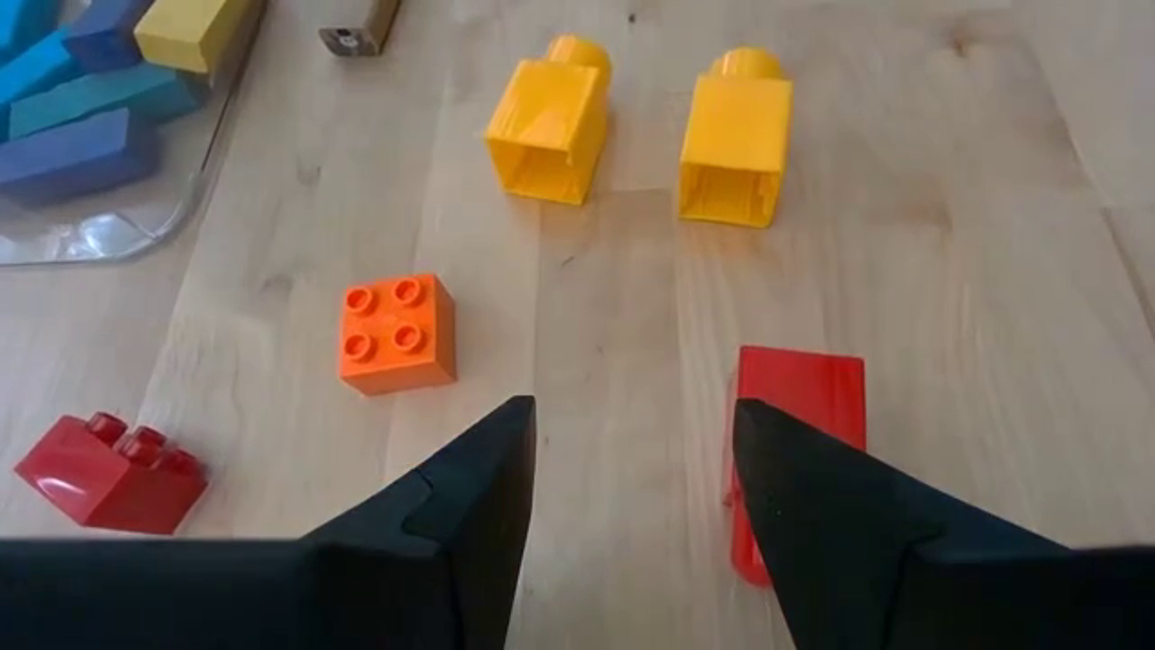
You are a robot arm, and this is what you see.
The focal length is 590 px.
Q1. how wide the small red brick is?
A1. 0.045 metres

